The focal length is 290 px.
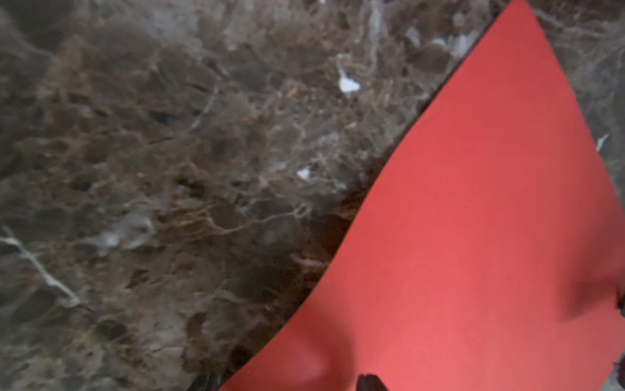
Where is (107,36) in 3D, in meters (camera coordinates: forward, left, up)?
(0.074, 0.053, 0.038)

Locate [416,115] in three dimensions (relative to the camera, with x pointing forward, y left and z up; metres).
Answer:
(0.112, -0.036, 0.026)

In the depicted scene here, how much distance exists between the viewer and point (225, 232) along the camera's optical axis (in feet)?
0.289

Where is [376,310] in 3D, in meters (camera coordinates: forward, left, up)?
(0.110, -0.023, -0.041)

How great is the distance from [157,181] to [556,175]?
0.164m

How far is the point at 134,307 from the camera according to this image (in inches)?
3.11

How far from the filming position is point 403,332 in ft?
0.378

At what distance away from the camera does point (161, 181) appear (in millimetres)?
80

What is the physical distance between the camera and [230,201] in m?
0.088

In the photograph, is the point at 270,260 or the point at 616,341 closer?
the point at 270,260

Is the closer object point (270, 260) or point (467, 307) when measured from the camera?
point (270, 260)

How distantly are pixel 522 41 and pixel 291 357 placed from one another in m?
0.143

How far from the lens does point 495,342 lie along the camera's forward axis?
0.445ft

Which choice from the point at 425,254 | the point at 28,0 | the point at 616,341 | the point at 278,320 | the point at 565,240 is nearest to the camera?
the point at 28,0

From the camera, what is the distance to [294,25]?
93 millimetres

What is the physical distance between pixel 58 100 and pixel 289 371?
0.101 meters

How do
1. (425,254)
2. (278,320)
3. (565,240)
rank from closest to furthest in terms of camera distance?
(278,320)
(425,254)
(565,240)

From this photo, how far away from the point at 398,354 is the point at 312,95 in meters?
0.097

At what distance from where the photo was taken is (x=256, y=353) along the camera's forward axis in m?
0.094

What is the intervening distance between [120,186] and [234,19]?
0.178 ft

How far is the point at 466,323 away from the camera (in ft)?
0.419

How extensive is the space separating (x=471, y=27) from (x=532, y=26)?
0.030m

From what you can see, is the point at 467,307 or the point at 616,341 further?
the point at 616,341
